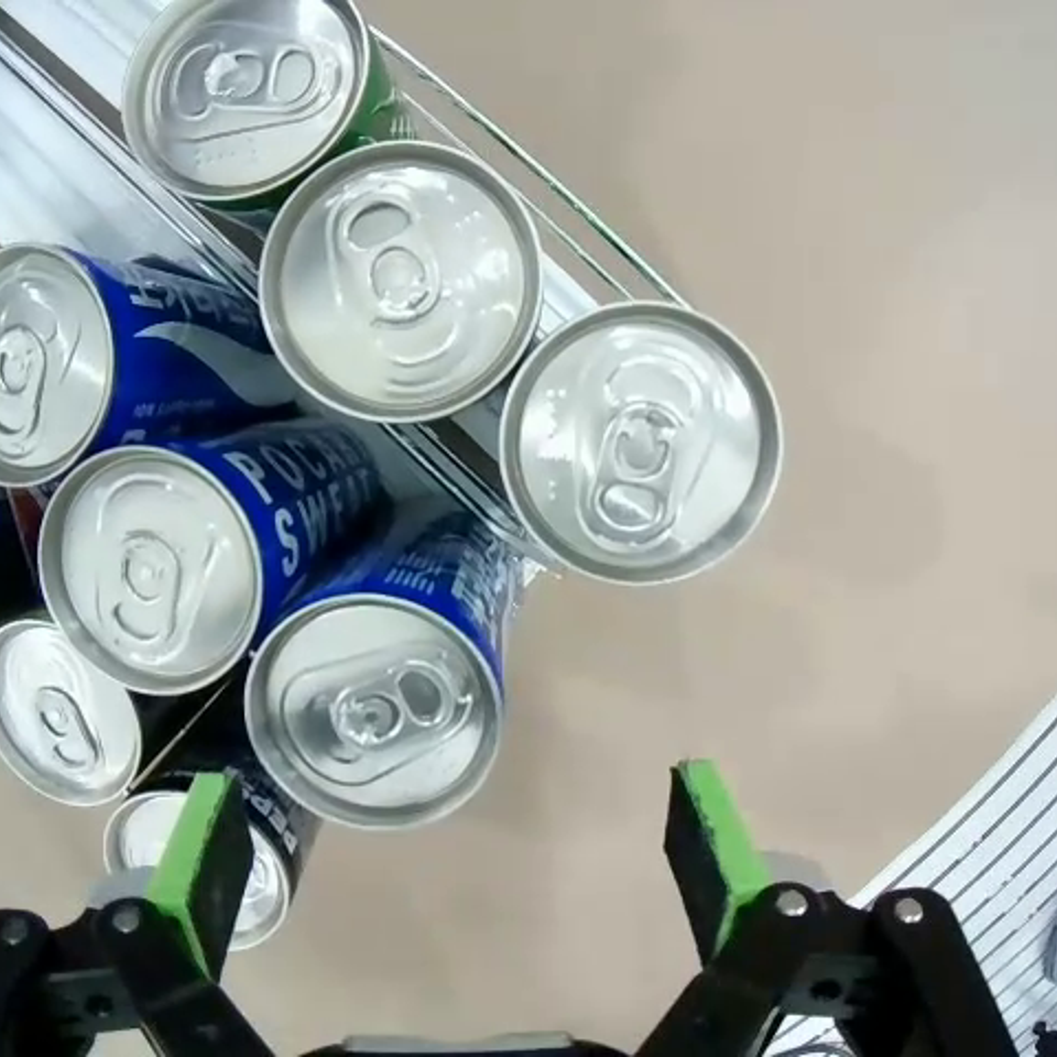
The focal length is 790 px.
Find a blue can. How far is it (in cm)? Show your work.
Location: (375, 688)
Opposite edges: (260, 650), (502, 681)
Span in the image = √((502 − 260)² + (681 − 650)²) = 244 px
Actual span ≈ 4.8 cm
Distance = focal length × actual span / span in the image = 790 × 4.8 / 244 = 15.5 cm
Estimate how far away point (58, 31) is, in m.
0.26
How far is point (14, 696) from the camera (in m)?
0.18
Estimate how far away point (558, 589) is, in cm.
29.1
